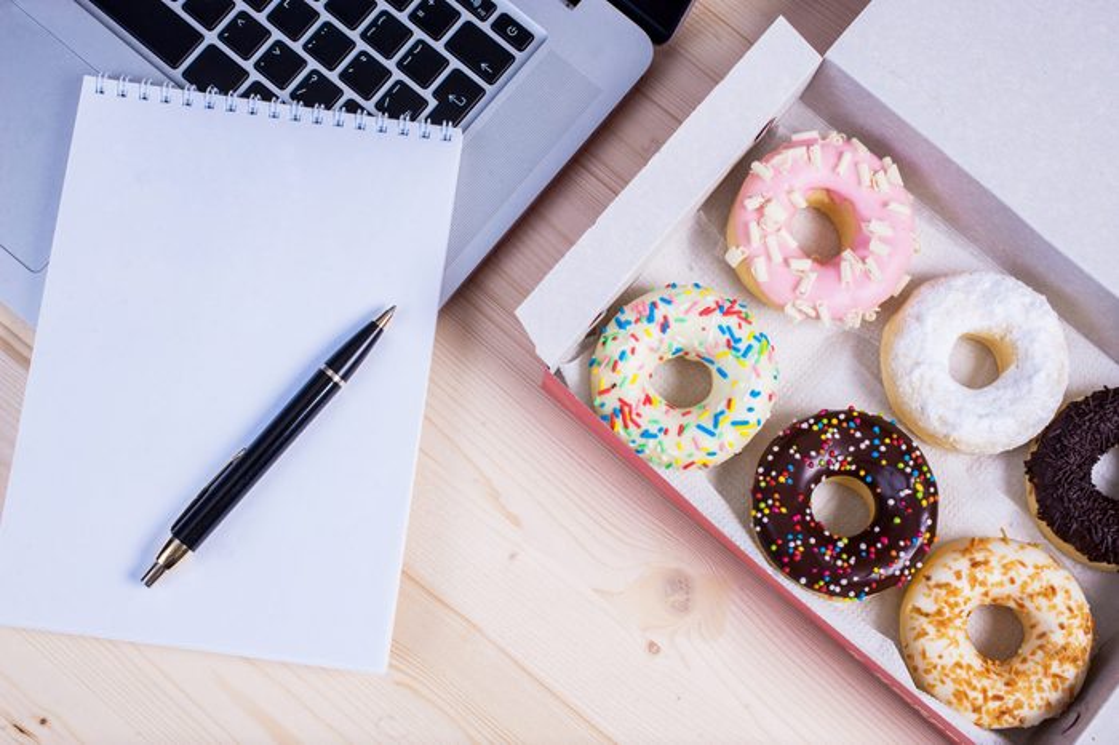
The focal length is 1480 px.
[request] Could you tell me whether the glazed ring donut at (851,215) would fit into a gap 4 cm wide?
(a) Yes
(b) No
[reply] b
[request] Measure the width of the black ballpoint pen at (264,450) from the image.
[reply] 1.0 cm.
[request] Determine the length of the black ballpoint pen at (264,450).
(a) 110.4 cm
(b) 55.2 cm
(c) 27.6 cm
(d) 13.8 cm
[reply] d
